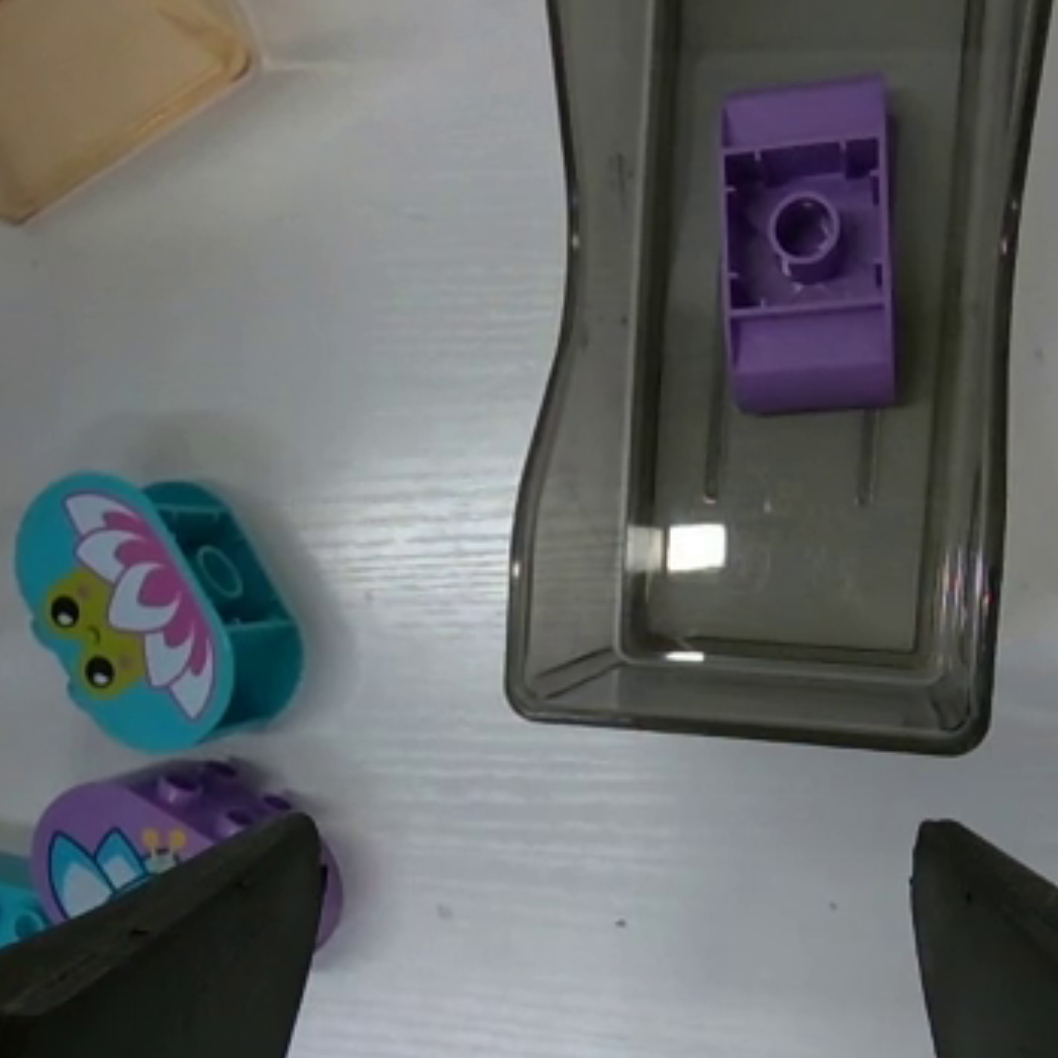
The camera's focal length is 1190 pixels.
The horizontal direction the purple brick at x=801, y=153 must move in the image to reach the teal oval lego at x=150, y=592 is left.
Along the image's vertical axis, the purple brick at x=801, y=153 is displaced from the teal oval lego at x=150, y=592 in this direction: up.
